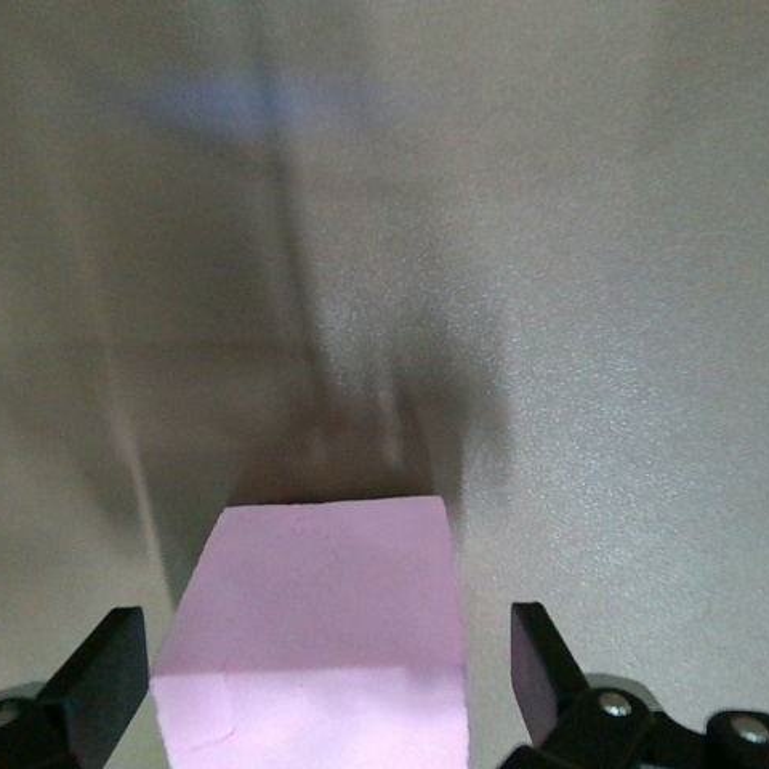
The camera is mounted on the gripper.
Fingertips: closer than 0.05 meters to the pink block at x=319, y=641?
yep

